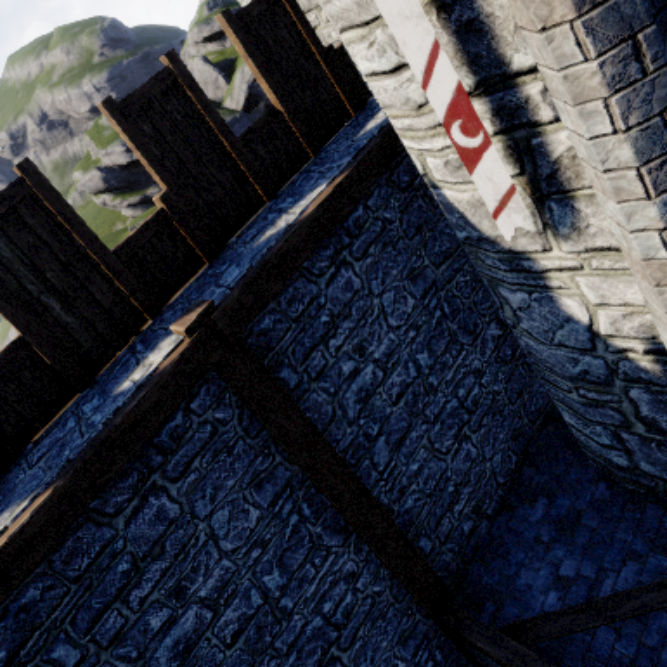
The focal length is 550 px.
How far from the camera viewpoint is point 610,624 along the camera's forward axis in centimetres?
667

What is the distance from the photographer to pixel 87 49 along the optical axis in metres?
67.2

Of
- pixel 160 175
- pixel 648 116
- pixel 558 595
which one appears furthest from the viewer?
pixel 558 595

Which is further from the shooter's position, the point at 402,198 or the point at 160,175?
the point at 402,198

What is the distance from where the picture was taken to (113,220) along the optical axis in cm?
5659

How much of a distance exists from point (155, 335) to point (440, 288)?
3638 mm

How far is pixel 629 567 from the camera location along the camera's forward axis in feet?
22.8

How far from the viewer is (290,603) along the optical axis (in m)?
6.03

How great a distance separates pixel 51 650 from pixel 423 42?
549 centimetres

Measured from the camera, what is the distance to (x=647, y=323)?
5.30m

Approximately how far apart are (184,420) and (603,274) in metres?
3.87

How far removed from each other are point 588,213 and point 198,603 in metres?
4.79

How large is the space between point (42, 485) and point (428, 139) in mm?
4387

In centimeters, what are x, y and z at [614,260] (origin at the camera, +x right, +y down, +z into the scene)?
(227, -64, 495)

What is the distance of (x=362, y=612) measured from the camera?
6.71 meters

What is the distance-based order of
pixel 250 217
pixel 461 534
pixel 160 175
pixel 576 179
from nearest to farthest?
pixel 576 179 < pixel 160 175 < pixel 250 217 < pixel 461 534

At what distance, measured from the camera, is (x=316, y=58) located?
685cm

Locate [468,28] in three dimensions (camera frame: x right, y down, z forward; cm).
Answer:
(97, -222, 396)

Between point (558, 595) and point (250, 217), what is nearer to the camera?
point (250, 217)

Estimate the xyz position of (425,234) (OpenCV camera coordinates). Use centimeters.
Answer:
(108, -125, 695)

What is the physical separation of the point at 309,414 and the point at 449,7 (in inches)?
156

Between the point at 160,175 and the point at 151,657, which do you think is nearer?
the point at 151,657

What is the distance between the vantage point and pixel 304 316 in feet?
19.1
